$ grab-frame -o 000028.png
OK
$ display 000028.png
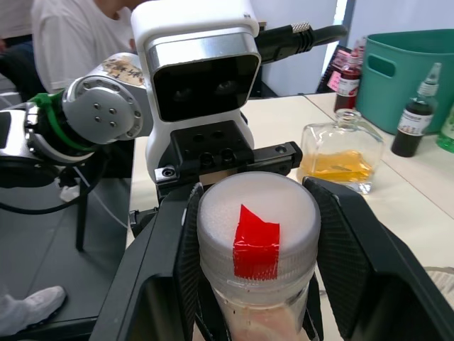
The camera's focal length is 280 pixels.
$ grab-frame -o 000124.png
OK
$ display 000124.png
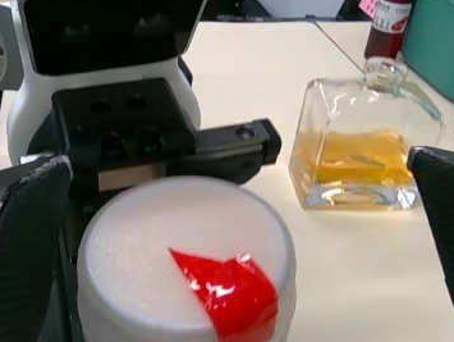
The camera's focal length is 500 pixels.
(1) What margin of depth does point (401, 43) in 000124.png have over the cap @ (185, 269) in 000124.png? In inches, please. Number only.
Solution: 20.2
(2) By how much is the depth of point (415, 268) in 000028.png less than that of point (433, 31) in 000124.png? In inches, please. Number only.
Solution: 19.4
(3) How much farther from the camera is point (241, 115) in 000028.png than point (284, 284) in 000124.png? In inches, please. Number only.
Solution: 2.2
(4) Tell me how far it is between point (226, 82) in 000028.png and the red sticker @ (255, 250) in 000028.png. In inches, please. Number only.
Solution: 2.5
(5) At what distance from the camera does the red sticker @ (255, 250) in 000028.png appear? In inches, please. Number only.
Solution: 2.7
